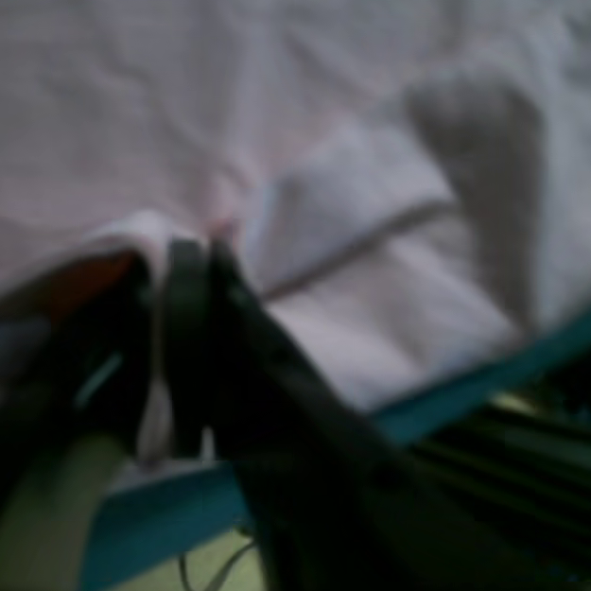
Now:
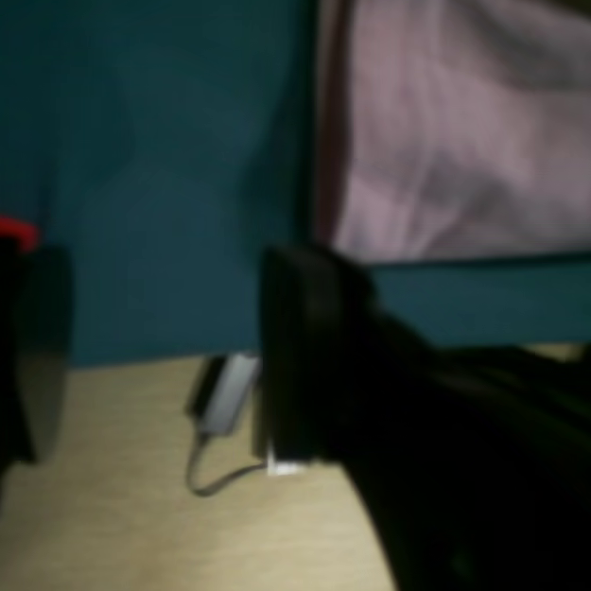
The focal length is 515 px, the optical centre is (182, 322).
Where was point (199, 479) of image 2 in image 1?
[195, 583]
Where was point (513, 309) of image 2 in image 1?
[231, 490]
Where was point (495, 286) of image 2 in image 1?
[197, 476]
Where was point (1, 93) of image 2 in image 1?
out of view
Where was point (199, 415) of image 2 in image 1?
hidden
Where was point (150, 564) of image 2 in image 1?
out of view
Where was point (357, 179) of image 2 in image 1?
out of view
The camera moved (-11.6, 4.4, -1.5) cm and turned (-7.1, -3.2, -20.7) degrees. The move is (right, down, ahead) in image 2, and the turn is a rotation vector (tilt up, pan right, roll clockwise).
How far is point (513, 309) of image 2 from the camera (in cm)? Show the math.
Same point in image 1: (231, 490)
Lens distortion: small
Without the rotation = (231, 490) rotated by (7.1, 3.2, 20.7) degrees = (208, 435)
Disparity in x = 208 - 513 = -305 px
Pixels from centre = 208 - 182 = 26 px
Depth = (focal length * move right - pixels from centre * move ahead) / disparity = (515 * (-11.6) - 26 * (-1.5)) / (-305) = (-5974 - (-39)) / (-305) = -5935 / (-305) = 19.5 cm
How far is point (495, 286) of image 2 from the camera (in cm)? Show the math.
Same point in image 1: (197, 476)
Lens distortion: small
Without the rotation = (197, 476) rotated by (7.1, 3.2, 20.7) degrees = (182, 411)
Disparity in x = 182 - 495 = -313 px
Pixels from centre = 182 - 182 = 0 px
Depth = (focal length * move right - pixels from centre * move ahead) / disparity = (515 * (-11.6) - 0 * (-1.5)) / (-313) = (-5974 - 0) / (-313) = -5974 / (-313) = 19.1 cm
